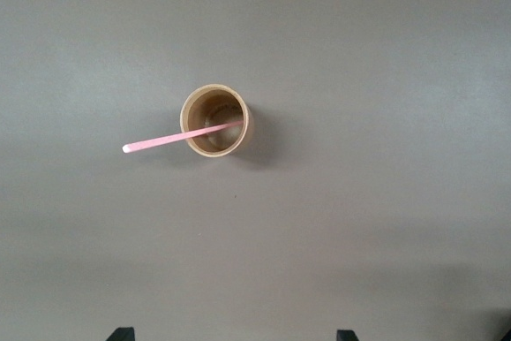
Which side of the pale pink chopstick near (137, 146) is its far side from the gripper, right or left, as the camera sees it? left
Would the tan cup near (213, 105) survive a crop that discards everything to the right of the gripper? yes
